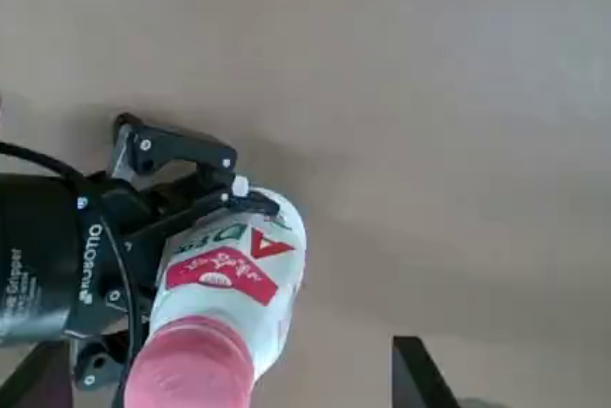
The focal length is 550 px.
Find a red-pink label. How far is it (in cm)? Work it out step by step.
Pixel: (225, 268)
Edges: (176, 263), (273, 281)
Size in pixels = sqrt((273 - 176)^2 + (281 - 263)^2) = 99 px
Actual size ≈ 4.3 cm
Distance from the camera = focal length * actual size / size in pixels = 550 * 4.3 / 99 = 23.9 cm
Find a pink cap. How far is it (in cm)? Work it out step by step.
Pixel: (189, 381)
Edges: (128, 378), (249, 399)
Size in pixels = sqrt((249 - 128)^2 + (399 - 378)^2) = 123 px
Actual size ≈ 4.1 cm
Distance from the camera = focal length * actual size / size in pixels = 550 * 4.1 / 123 = 18.3 cm
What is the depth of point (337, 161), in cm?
36.2
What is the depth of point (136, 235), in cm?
25.9
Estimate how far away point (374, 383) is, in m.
0.376
